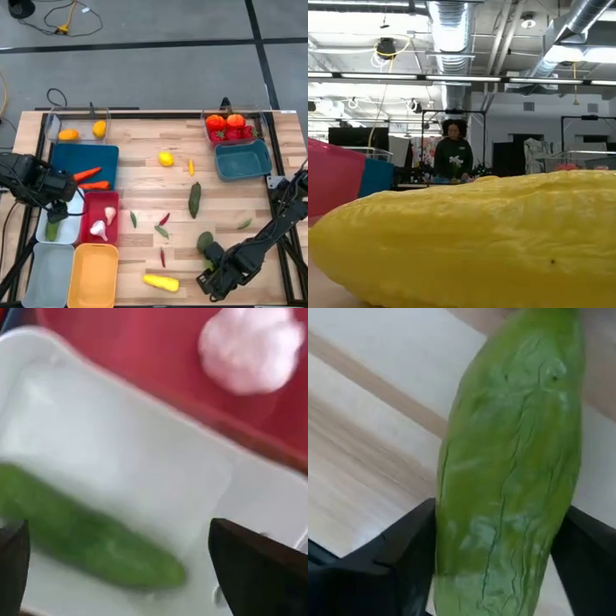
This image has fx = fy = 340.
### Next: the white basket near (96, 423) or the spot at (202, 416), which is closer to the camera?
spot at (202, 416)

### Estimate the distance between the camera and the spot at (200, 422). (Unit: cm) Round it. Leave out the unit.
20

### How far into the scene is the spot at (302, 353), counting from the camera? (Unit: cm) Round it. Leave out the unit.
26

